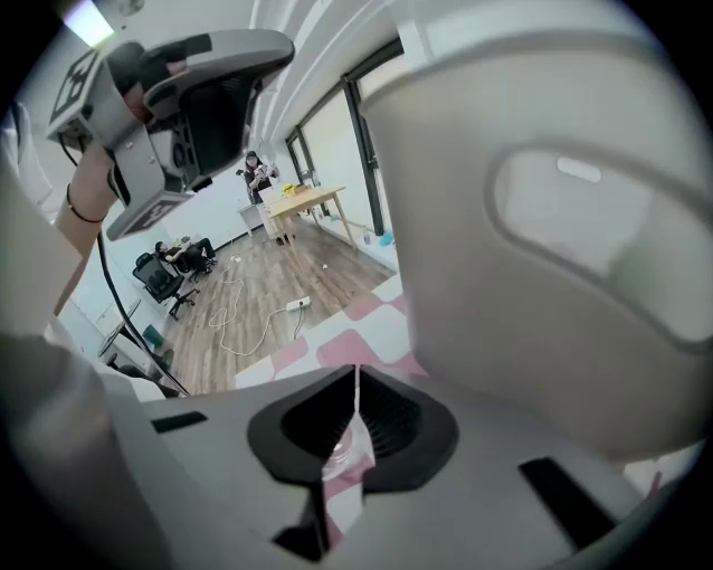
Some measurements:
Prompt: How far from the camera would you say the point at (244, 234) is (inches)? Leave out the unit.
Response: 132.5

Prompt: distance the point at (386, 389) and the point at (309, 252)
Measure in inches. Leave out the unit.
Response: 86.8

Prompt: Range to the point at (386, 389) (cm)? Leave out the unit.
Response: 7.8

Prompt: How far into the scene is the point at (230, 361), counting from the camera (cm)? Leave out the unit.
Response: 107.1

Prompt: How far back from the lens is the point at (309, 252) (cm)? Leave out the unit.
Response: 213.2

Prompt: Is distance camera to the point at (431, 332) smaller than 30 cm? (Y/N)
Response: Y

